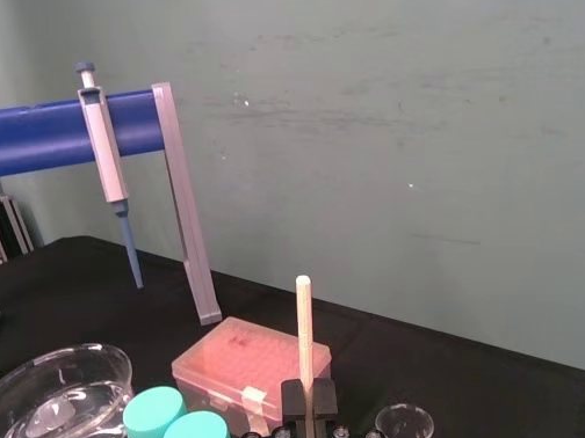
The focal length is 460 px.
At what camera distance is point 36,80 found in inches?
49.46

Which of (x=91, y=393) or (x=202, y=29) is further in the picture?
(x=202, y=29)

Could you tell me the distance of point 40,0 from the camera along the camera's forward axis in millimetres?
1118

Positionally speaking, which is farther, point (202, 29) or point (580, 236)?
point (202, 29)

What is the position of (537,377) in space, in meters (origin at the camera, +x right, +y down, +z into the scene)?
(0.222, 0.143, 0.413)

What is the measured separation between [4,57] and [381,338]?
4.543 feet

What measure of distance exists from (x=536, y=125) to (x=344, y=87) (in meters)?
0.29

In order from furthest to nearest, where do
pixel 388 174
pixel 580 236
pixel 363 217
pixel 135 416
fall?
pixel 363 217
pixel 388 174
pixel 580 236
pixel 135 416

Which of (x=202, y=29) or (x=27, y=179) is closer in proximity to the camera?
(x=202, y=29)

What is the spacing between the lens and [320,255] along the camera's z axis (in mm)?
911

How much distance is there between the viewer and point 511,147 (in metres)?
0.64

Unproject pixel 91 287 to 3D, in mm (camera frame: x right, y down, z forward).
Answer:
(-296, 102, 661)

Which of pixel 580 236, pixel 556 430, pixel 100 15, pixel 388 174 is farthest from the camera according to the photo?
pixel 100 15

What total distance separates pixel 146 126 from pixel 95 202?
3.056 feet

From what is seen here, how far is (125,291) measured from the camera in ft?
2.10

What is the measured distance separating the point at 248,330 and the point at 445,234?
0.44m

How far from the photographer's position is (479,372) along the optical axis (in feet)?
1.39

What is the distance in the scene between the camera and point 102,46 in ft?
3.44

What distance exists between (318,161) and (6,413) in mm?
633

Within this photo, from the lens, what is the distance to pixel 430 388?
413 millimetres

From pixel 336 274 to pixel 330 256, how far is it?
1.52 inches

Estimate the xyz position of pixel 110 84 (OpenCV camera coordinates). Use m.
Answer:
(-0.433, -0.323, 1.081)

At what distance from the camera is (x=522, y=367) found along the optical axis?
16.74 inches
